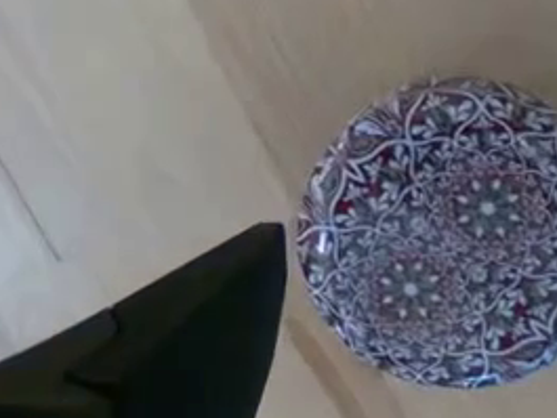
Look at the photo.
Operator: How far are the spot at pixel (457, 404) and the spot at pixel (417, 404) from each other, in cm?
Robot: 1.0 cm
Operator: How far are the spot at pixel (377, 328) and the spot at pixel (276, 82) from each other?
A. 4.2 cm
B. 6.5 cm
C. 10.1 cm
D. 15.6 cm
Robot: B
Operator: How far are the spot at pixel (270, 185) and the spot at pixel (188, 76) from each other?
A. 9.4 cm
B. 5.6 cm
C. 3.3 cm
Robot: C
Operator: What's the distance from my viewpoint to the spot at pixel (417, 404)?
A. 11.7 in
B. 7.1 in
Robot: B
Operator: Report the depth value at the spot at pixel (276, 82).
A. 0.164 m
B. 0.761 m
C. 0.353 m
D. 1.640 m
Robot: A
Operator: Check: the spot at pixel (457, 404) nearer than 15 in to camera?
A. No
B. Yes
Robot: B
